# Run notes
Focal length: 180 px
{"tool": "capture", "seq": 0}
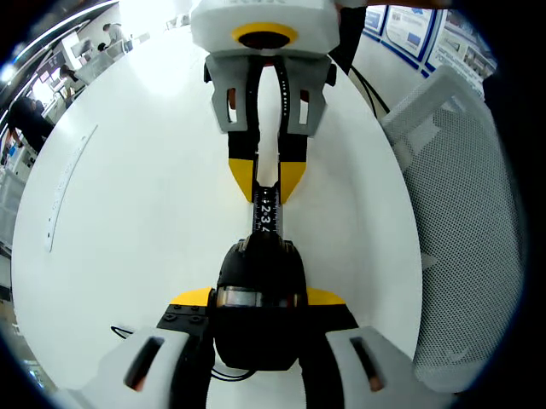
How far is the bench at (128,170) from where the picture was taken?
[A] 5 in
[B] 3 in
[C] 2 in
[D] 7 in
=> D
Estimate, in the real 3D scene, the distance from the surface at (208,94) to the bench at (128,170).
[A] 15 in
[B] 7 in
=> B
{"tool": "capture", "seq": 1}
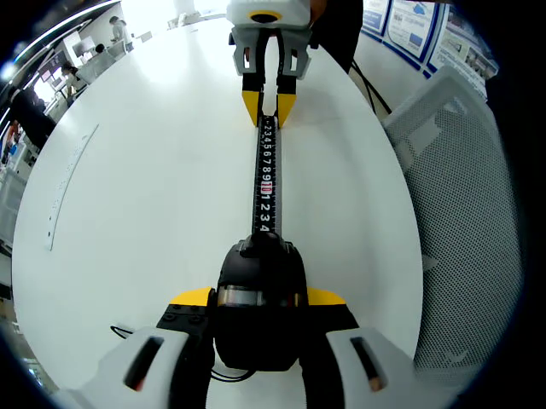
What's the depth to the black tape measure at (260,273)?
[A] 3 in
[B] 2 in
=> A
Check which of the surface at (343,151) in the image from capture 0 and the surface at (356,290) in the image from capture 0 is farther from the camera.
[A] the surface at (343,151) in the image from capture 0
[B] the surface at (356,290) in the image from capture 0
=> A
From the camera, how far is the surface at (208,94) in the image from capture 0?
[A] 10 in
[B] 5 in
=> A
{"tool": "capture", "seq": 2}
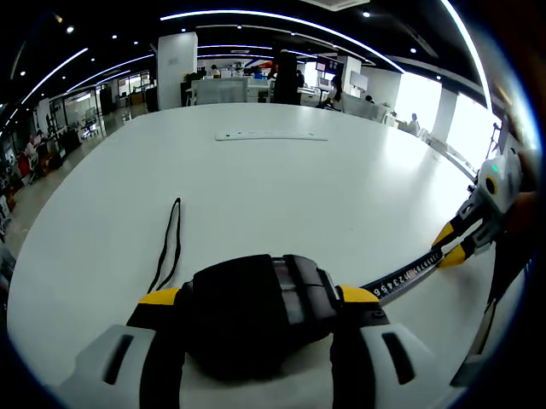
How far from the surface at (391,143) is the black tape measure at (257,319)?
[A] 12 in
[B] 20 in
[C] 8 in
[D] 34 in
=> D
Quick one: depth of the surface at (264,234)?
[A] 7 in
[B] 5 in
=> A
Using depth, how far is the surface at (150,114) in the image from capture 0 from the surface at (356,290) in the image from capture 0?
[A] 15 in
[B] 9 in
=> A
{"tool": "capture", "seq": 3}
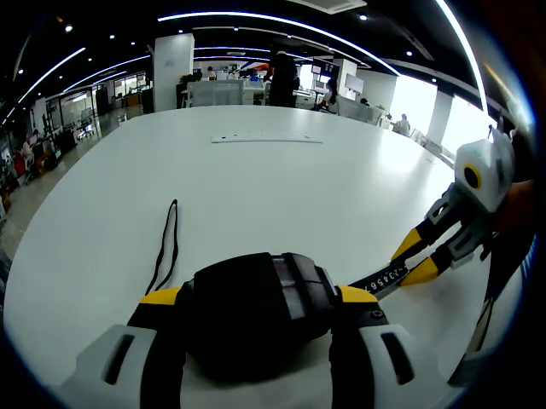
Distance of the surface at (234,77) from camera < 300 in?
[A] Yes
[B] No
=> A
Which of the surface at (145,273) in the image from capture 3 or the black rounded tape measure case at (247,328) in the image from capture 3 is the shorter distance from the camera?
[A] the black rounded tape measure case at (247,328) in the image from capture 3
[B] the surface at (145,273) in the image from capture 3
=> A
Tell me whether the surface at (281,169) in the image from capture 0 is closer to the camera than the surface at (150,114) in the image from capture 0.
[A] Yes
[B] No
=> A
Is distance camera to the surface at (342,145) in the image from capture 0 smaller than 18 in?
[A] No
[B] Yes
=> B
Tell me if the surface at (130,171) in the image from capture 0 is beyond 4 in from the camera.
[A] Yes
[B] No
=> A
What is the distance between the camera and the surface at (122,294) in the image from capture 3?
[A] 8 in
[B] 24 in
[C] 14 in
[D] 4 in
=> D
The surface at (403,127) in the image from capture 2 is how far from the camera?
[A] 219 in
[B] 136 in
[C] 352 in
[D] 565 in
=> B
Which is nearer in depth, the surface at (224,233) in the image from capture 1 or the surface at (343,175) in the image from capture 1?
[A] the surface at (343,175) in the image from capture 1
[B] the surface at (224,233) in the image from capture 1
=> B
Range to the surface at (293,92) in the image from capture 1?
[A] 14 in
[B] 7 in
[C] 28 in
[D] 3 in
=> B
